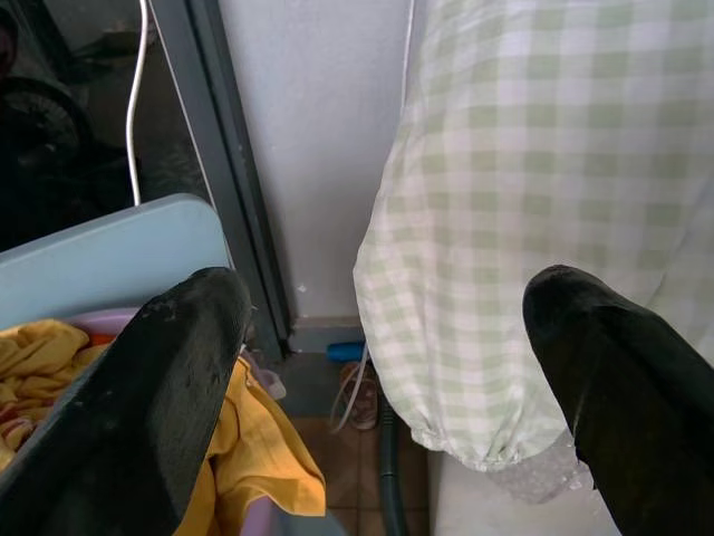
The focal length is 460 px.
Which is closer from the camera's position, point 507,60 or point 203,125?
point 507,60

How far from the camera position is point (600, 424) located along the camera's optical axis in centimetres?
7.6

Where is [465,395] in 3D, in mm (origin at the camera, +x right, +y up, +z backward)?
(69, -87, -300)

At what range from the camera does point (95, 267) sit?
0.435m

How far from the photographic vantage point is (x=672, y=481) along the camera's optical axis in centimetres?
6.2

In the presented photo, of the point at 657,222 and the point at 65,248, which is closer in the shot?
the point at 657,222

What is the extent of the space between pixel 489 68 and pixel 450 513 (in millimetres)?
508

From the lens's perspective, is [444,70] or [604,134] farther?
[444,70]

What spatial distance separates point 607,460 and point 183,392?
0.069 meters

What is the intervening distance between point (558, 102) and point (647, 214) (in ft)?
0.227

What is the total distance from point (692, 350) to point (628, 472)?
0.021 meters

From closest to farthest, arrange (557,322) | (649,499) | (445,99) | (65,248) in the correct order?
1. (649,499)
2. (557,322)
3. (445,99)
4. (65,248)

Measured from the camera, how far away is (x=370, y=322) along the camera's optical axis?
0.336 meters

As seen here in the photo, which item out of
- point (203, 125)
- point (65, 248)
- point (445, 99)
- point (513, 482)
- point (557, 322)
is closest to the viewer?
point (557, 322)

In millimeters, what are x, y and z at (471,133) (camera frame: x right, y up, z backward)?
(56, 67, -232)

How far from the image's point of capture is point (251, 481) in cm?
28.9

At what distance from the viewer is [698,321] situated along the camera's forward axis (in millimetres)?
241

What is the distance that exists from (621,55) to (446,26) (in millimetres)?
90

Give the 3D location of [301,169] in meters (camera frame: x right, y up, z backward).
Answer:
(-0.113, 0.181, -0.855)

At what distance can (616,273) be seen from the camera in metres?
0.224

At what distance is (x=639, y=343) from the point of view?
69 mm

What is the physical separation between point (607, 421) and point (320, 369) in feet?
3.299

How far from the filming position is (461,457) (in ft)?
1.085
